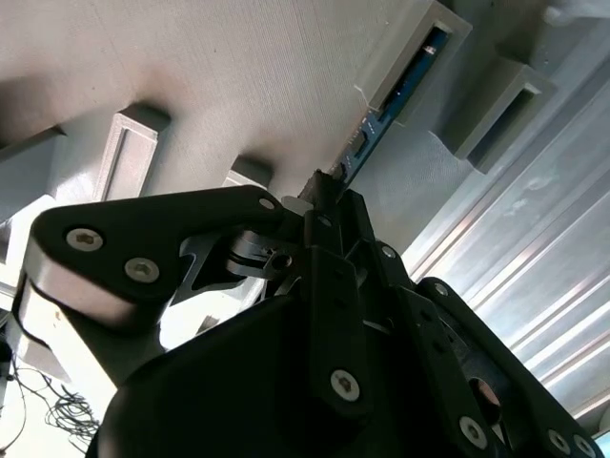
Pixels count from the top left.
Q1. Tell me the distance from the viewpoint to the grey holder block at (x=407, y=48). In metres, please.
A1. about 0.117 m

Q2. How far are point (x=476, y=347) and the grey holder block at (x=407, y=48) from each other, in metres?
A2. about 0.091 m

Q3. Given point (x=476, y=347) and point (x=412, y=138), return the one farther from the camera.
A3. point (x=412, y=138)

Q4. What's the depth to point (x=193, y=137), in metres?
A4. about 0.157 m

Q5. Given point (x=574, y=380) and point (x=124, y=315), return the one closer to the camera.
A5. point (x=124, y=315)

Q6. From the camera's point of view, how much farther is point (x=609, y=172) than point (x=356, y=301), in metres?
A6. about 0.075 m

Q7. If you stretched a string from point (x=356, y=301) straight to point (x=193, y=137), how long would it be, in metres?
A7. about 0.105 m

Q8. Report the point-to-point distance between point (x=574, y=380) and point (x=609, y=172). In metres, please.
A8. about 0.142 m

